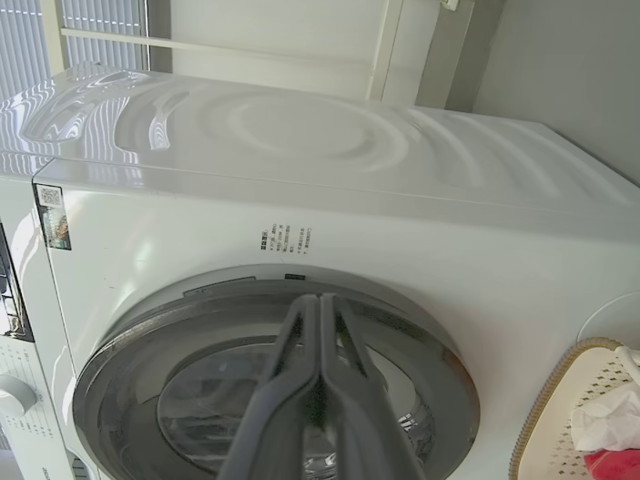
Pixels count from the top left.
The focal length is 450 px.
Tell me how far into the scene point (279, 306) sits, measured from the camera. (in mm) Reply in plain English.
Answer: From the lens, point (279, 306) is about 423 millimetres away.
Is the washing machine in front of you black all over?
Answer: No, the washing machine's body is white.
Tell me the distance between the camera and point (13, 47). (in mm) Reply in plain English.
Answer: Looking through the camera, point (13, 47) is about 1277 millimetres away.
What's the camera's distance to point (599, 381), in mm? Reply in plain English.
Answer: The picture puts point (599, 381) at a depth of 494 millimetres.
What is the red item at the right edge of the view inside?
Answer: A cream-colored basket
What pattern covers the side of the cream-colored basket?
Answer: Small round holes
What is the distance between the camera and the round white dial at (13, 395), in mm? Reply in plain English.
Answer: The camera sees the round white dial at (13, 395) at a depth of 523 millimetres.
